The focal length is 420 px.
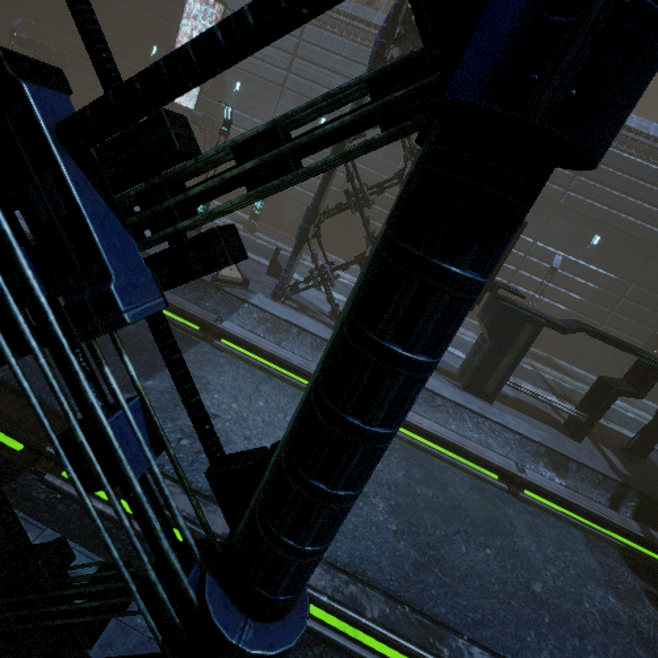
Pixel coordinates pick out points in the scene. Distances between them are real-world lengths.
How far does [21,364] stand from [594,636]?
1326 centimetres

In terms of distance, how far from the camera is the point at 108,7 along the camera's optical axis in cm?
2535

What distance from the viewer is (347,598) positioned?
21.6ft

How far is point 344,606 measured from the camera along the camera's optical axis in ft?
21.1

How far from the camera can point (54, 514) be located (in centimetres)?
610

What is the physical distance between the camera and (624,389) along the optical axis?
1511cm

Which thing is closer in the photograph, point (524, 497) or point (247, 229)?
point (524, 497)

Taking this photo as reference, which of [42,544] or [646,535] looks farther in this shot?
[646,535]

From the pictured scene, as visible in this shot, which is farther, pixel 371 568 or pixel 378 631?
pixel 371 568

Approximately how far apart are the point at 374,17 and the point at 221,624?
30028 millimetres

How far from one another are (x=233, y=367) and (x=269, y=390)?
1.33m

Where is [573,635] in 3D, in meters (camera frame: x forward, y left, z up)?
(9.13, -4.83, -6.10)

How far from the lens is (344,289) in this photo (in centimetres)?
2143

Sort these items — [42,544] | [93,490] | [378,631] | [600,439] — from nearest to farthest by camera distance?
[93,490]
[42,544]
[378,631]
[600,439]

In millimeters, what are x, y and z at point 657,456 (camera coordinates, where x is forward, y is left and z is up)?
(18524, -13273, -5136)

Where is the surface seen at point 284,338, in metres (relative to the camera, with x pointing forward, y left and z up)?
(14.33, 1.58, -0.29)

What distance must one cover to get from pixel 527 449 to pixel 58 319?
15.4 metres

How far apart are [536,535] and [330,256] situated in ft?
63.9

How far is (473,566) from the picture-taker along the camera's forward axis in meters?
9.54

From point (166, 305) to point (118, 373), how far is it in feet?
31.5

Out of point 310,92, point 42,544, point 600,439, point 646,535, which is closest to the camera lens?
point 42,544

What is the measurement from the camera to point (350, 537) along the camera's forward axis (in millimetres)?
8652

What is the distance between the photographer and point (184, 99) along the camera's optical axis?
87.1 ft
